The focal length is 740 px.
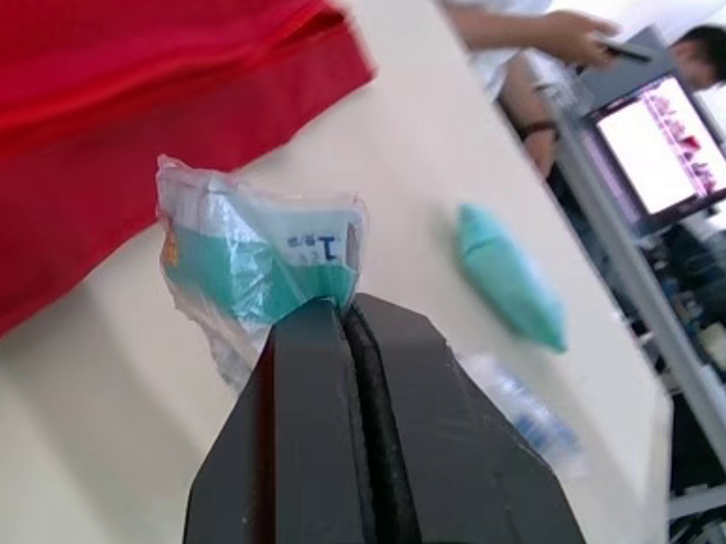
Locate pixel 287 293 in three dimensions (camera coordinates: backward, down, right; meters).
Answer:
(-0.098, 0.003, -0.010)

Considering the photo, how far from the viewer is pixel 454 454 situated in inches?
2.54

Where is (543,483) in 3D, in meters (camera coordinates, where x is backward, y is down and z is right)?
(-0.066, 0.018, 0.015)

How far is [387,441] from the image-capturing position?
2.62 inches

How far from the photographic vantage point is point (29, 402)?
155mm

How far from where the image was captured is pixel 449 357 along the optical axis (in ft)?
0.25

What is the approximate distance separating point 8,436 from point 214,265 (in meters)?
0.08

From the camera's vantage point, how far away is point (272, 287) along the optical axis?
98 mm

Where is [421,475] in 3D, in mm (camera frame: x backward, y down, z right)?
(-62, 17, 5)

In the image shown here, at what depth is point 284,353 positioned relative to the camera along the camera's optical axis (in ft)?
0.25

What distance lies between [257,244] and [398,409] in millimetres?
37

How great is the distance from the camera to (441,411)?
0.226 ft

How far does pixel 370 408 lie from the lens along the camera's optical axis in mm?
72

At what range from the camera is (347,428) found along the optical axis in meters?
0.07

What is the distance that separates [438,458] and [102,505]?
0.12m
